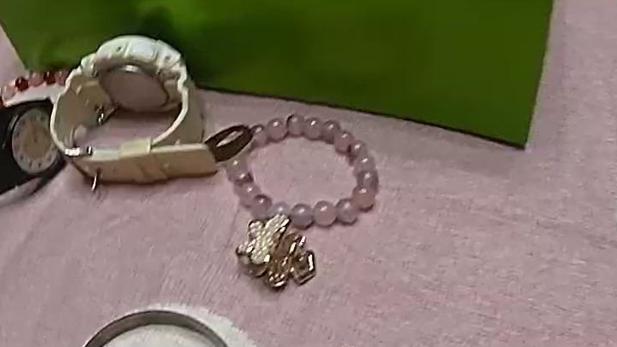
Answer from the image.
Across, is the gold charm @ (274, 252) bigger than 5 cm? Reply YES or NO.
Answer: NO
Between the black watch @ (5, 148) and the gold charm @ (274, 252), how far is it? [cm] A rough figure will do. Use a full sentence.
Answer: Measured point to point, the gold charm @ (274, 252) and the black watch @ (5, 148) are 12 cm apart.
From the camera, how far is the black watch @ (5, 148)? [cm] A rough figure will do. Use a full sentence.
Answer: Relative to the camera, the black watch @ (5, 148) sits at a depth of 20 cm.
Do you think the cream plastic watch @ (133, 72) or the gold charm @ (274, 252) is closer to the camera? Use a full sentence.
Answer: Of the cream plastic watch @ (133, 72) and the gold charm @ (274, 252), the lower depth value goes to the gold charm.
